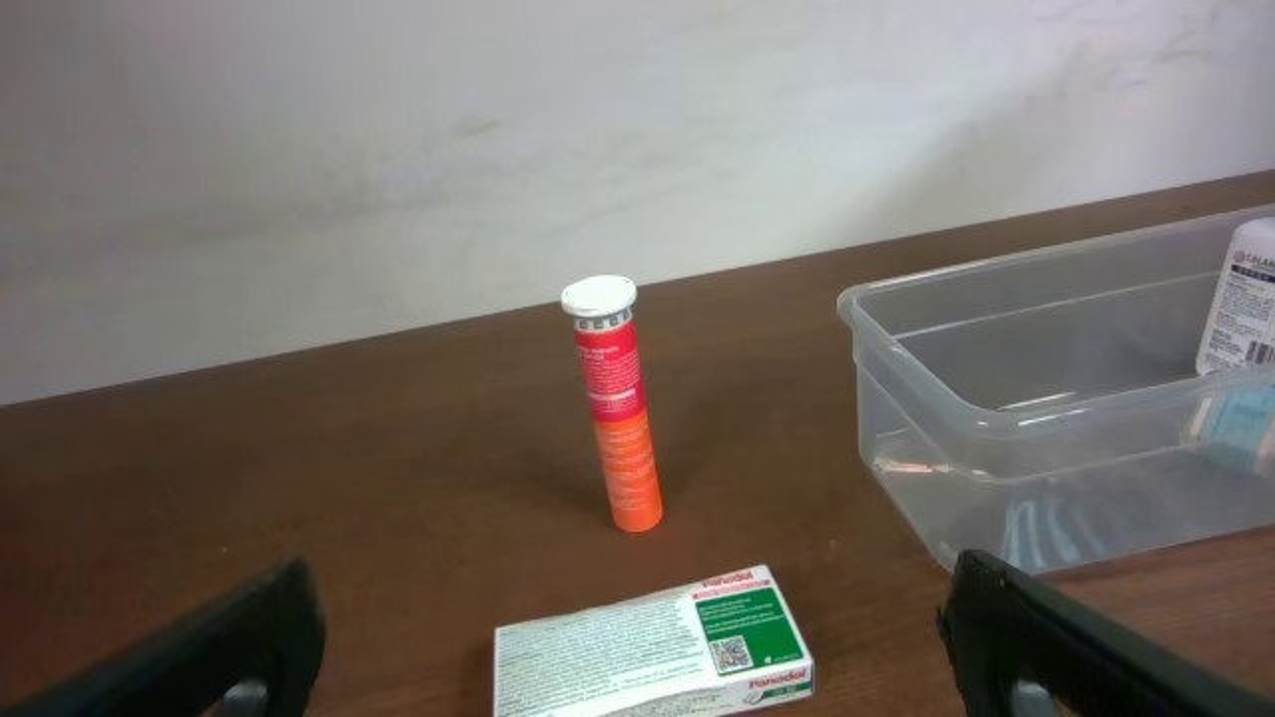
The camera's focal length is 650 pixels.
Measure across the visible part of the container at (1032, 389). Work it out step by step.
Real size ≈ 16.1 cm
Opposite edges: (1051, 249), (1111, 556)
Size in pixels = √((1111 - 1051)² + (556 - 249)²) = 313 px
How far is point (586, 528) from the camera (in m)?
0.358
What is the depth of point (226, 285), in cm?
58.3
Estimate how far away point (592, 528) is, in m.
0.357
